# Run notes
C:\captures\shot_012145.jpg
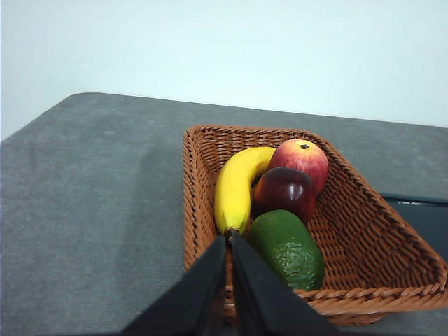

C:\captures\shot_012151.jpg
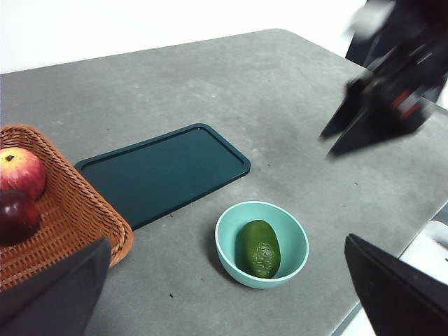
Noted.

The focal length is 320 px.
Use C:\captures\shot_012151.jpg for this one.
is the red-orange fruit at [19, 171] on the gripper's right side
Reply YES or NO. NO.
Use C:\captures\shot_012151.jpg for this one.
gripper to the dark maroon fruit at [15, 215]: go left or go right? Left.
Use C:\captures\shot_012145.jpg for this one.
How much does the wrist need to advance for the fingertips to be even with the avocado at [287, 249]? 9.4 centimeters.
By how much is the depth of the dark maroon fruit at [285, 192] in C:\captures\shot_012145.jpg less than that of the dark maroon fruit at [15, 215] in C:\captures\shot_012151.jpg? 5.7 centimeters.
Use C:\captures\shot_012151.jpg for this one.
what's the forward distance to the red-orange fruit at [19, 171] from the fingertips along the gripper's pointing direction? 26.9 centimeters.
